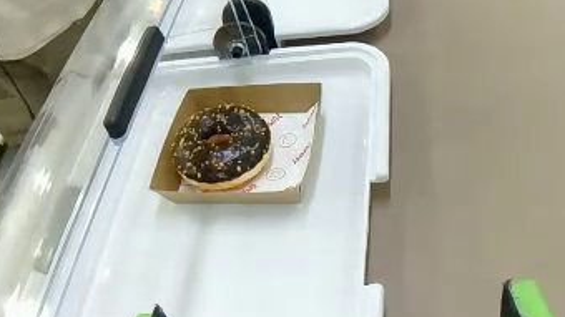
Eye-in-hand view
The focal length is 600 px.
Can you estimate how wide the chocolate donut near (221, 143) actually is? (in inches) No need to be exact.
It measures about 3 in.
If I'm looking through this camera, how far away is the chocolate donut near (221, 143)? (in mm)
The camera is 550 mm from the chocolate donut near (221, 143).
